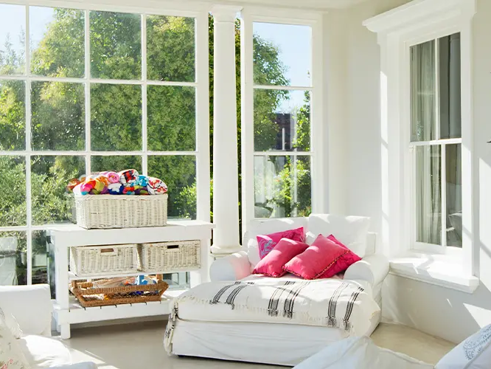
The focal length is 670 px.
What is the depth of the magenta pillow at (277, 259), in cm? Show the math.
Endpoints: (252, 273), (308, 245)
Real size ≈ 42.2 cm
Size in the image = √((308 - 252)² + (273 - 245)²) = 63 px
Distance from the camera = focal length · real size / size in the image = 670 · 42.2 / 63 = 448.8 cm
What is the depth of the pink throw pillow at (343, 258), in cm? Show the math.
Endpoints: (330, 234), (330, 277)
Real size ≈ 28.8 cm
Size in the image = 277 - 234 = 43 px
Distance from the camera = focal length · real size / size in the image = 670 · 28.8 / 43 = 448.7 cm
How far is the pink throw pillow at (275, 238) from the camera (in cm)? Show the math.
Endpoints: (257, 247), (305, 238)
Real size ≈ 34.2 cm
Size in the image = √((305 - 257)² + (247 - 238)²) = 49 px
Distance from the camera = focal length · real size / size in the image = 670 · 34.2 / 49 = 467.6 cm
